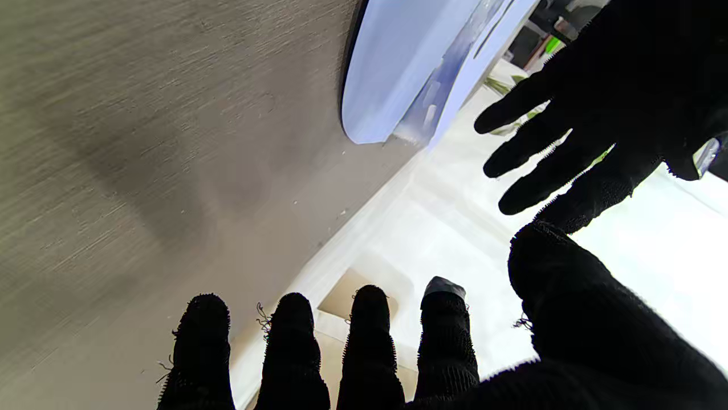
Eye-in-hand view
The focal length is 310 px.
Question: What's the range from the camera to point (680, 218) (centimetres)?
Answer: 77.6 centimeters

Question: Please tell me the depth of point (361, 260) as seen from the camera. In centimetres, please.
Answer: 59.1 centimeters

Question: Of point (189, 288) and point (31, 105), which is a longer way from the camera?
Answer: point (189, 288)

